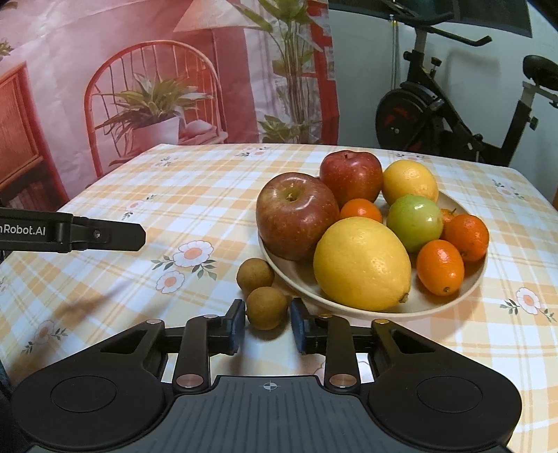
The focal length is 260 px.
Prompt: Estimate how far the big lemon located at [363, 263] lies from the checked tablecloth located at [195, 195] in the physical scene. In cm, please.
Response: 26.2 cm

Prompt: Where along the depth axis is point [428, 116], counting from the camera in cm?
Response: 91.0 cm

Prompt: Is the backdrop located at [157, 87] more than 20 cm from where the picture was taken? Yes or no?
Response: yes

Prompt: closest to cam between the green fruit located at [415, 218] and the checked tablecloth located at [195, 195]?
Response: the green fruit

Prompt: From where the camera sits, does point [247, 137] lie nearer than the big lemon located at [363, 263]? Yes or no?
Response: no

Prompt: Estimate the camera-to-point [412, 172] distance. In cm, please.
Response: 20.5 cm

